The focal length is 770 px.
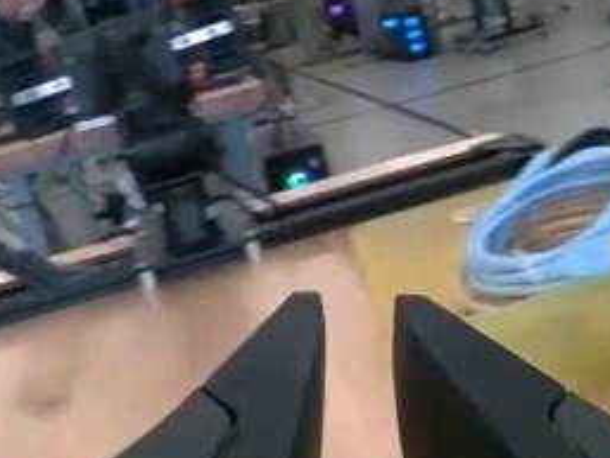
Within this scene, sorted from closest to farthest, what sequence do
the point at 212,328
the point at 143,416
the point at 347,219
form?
the point at 143,416 < the point at 212,328 < the point at 347,219

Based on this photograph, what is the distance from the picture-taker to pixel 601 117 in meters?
3.821

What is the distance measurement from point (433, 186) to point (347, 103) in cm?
462.1

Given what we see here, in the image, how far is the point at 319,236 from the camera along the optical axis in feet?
2.539

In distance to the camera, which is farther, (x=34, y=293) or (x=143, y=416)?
(x=34, y=293)

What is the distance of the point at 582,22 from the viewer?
18.721 ft

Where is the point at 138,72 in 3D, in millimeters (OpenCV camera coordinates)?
(-125, -117, 570)

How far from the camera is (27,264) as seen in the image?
738mm

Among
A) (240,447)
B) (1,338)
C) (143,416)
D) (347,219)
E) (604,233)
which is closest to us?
(240,447)

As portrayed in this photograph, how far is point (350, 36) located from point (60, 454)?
5269 millimetres

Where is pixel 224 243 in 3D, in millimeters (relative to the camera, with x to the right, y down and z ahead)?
(-81, 14, 765)

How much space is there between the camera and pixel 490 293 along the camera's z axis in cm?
46.6

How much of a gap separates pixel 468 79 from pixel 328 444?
16.621 feet

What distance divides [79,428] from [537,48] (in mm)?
5694

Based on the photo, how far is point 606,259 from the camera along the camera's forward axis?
1.366 feet

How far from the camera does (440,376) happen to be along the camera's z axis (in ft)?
0.271

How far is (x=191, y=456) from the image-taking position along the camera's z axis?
0.063m

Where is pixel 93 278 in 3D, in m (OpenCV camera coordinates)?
(-0.207, 0.048, 0.753)

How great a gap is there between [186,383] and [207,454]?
501 mm

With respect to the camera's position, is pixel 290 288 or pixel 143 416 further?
pixel 290 288

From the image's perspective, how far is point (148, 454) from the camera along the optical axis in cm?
6.3

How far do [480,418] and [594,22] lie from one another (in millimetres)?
6209

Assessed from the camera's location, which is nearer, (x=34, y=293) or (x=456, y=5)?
(x=34, y=293)
